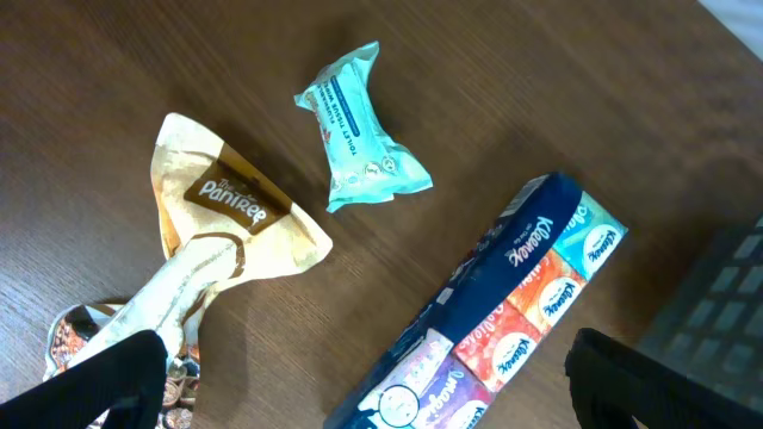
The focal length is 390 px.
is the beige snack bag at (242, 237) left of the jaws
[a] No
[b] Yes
b
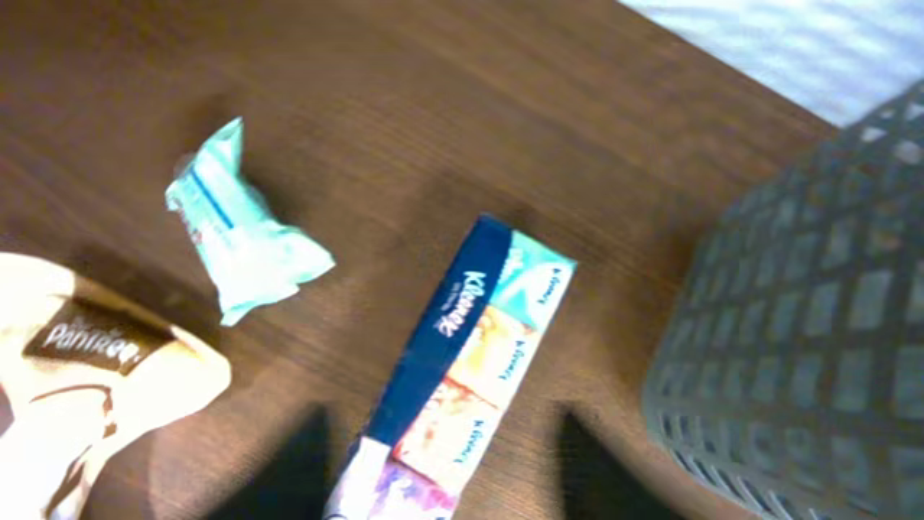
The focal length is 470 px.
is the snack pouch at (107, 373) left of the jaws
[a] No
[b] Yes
b
